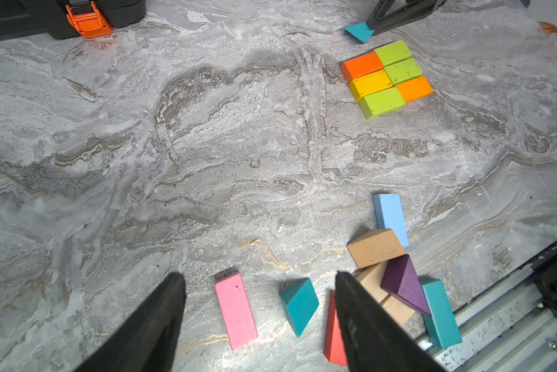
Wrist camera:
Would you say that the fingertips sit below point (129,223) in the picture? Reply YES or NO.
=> YES.
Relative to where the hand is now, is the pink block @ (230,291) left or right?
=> Left.
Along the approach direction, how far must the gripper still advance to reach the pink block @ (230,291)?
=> Around 94 millimetres.
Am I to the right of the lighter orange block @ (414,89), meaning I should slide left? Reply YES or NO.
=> NO.
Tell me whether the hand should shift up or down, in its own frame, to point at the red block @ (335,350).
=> Down.
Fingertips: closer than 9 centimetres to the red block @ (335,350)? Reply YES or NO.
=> NO.
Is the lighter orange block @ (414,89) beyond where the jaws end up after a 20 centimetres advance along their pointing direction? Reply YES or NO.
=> YES.
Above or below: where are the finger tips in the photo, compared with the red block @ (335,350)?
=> Above.
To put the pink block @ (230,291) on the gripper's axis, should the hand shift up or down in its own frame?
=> Down.
